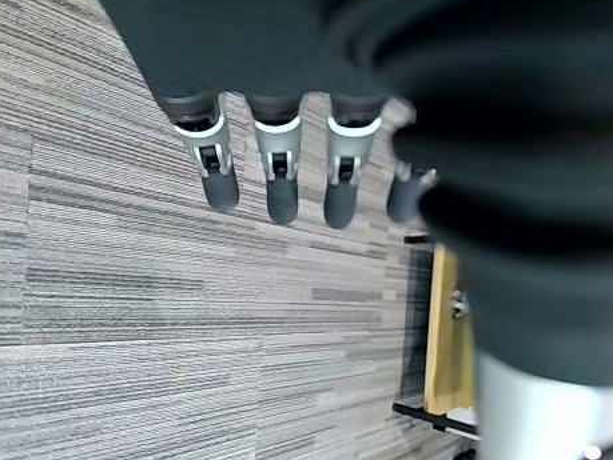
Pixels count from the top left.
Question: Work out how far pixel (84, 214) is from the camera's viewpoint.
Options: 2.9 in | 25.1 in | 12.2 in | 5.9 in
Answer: 25.1 in

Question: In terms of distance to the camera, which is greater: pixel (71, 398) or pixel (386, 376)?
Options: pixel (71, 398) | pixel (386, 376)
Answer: pixel (386, 376)

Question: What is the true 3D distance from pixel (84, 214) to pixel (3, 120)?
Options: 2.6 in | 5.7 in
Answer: 5.7 in

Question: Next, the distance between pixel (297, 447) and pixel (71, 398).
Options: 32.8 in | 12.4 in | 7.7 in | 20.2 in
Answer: 20.2 in

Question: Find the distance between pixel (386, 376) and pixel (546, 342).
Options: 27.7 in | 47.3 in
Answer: 47.3 in

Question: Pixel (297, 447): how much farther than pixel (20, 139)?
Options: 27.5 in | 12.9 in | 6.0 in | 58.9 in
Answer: 12.9 in

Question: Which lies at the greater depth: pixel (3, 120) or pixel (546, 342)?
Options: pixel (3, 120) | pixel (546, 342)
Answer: pixel (3, 120)

